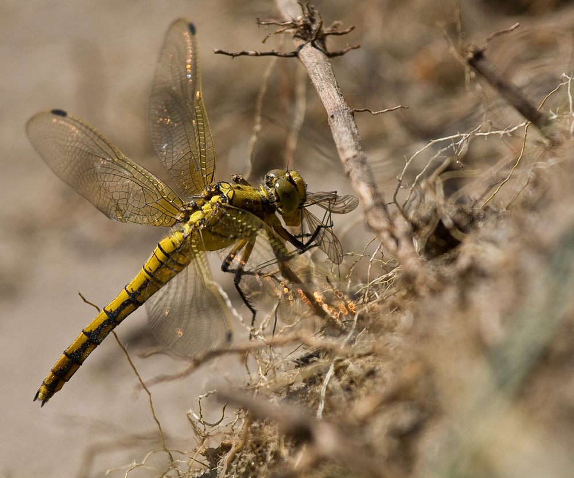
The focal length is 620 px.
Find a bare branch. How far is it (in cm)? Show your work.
Pixel: (511, 89)
Endpoints: (472, 44), (558, 144)
Size in the image = √((558 - 472)² + (144 - 44)²) = 132 px
Physical size ≈ 2.0 cm
Distance from the camera = focal length × physical size / size in the image = 620 × 2.0 / 132 = 9.4 cm
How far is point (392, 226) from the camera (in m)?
0.084
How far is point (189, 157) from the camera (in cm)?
12.6
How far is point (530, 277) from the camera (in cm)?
7.1
